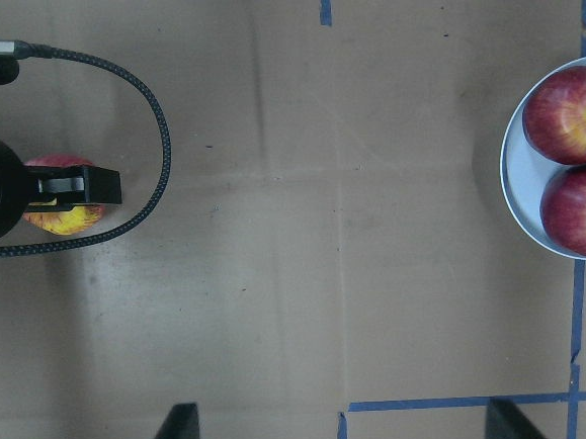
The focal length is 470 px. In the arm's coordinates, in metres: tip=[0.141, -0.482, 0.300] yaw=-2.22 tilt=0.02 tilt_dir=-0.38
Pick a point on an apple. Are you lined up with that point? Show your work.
Apple: at (576, 111)
Where the gripper would land: (321, 276)
Offset right in the picture ≈ 0.200 m
Offset up in the picture ≈ 0.140 m
Picture right, in the arm's axes = (cos(yaw), sin(yaw)) = (cos(-2.22), sin(-2.22)) = (-0.605, -0.797)
Picture up, in the arm's axes = (-sin(yaw), cos(yaw)) = (0.797, -0.605)
Move = offset right · picture right + offset up · picture up = 0.200 · (-0.605, -0.797) + 0.140 · (0.797, -0.605) = (-0.009, -0.244) m
Target = tip + move = (0.141, -0.482) + (-0.009, -0.244) = (0.132, -0.726) m
Length of the move = √((-0.009)² + (-0.244)²) = 0.244 m
Lined up (within 0.02 m)? 0.244 ≥ 0.02, so no
